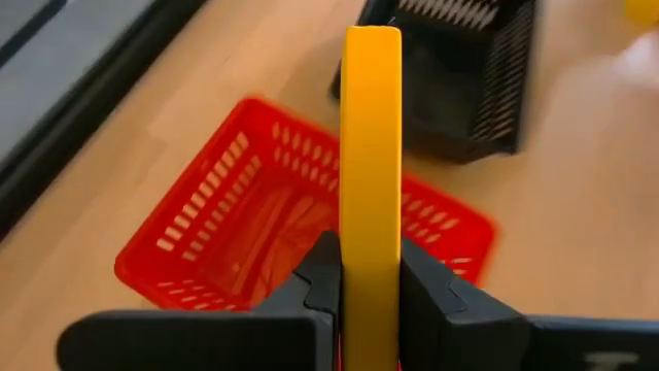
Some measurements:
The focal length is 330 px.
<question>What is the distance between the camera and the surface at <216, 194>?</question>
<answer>202 mm</answer>
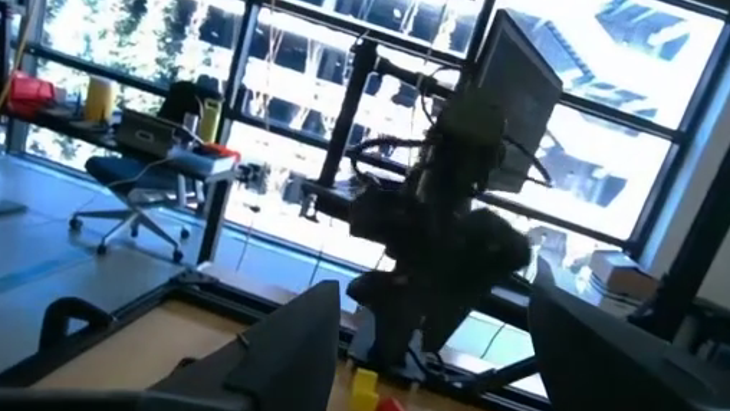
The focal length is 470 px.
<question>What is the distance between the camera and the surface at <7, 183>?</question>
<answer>3463 mm</answer>
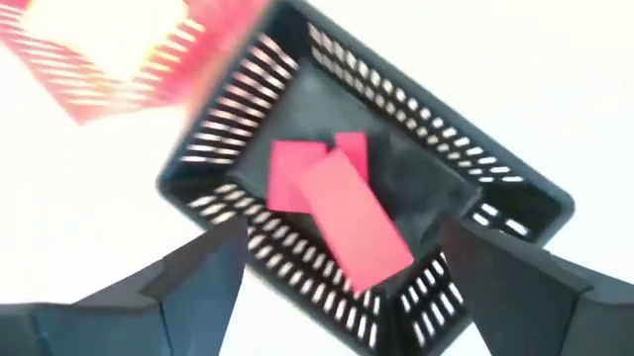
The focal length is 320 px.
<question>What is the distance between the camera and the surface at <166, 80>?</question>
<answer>175 mm</answer>
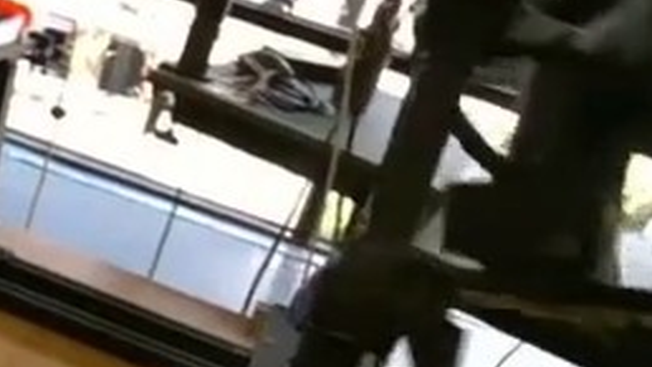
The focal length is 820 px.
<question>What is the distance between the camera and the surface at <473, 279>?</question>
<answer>428 mm</answer>
